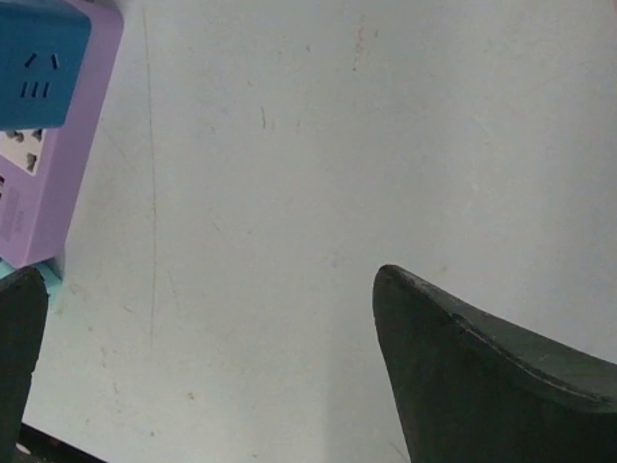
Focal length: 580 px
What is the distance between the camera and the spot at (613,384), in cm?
about 8.1 centimetres
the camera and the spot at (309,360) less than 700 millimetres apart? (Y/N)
Y
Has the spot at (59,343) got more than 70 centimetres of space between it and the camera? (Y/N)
N
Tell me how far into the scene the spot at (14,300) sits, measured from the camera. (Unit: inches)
about 4.7 inches
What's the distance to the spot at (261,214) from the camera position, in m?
about 0.286 metres
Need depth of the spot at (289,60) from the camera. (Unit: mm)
about 263 millimetres
